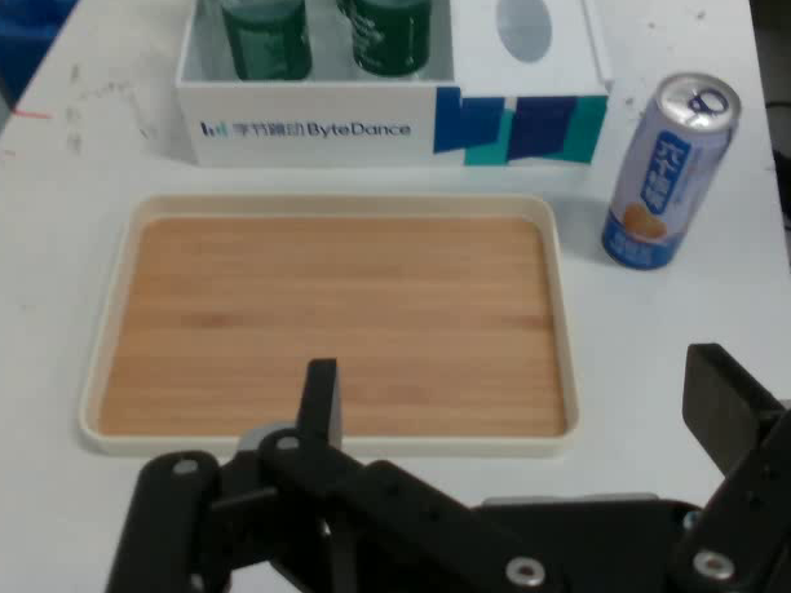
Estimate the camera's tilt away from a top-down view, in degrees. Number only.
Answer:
33
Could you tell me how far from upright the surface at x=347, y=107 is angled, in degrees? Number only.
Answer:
0
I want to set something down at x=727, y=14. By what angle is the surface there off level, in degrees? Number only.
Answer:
0
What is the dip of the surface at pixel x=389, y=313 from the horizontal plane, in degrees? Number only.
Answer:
0
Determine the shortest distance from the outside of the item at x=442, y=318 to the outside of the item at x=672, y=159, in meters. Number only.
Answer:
0.030
